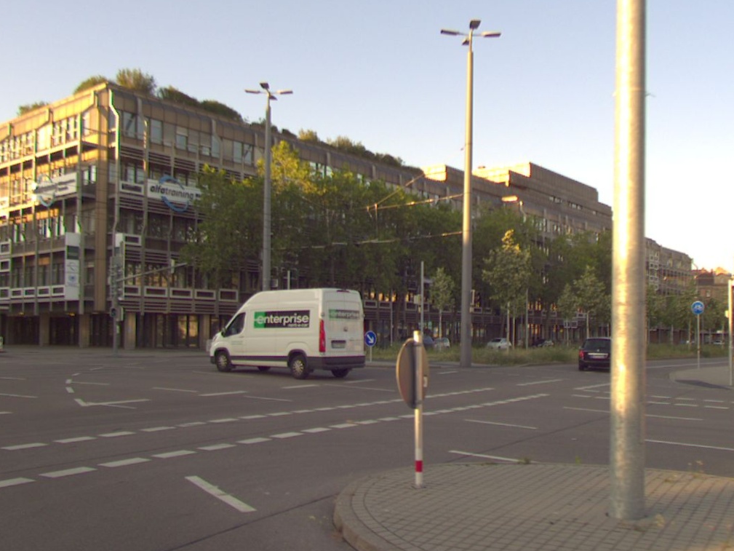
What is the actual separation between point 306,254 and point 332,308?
43.4 m

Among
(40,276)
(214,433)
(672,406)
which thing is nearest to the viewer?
(214,433)

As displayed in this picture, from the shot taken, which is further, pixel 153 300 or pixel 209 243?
pixel 153 300

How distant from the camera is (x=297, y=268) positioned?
66713mm

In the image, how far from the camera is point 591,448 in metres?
10.3

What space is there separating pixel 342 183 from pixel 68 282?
2490 cm

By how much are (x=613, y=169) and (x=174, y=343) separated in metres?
65.2

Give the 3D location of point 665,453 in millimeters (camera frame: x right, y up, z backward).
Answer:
(4076, -2355, -9659)

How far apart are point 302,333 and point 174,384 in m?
3.97

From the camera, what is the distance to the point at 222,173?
58.9m

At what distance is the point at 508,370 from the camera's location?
3319 cm

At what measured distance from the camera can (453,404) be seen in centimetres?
1695

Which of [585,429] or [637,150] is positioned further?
[585,429]

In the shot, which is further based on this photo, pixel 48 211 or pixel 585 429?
pixel 48 211

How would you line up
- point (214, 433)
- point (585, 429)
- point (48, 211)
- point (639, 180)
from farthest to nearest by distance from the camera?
point (48, 211), point (585, 429), point (214, 433), point (639, 180)

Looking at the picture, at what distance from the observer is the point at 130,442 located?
10.00m

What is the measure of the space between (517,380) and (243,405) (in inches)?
551

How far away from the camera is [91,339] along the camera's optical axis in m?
71.8

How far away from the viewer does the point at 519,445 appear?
10.4 meters

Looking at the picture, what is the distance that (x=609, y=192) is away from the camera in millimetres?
5206

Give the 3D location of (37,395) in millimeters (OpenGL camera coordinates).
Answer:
(-7424, -2637, -16497)

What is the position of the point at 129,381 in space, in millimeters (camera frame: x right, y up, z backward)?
(-6967, -3042, -21387)

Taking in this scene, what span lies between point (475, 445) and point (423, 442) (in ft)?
2.48
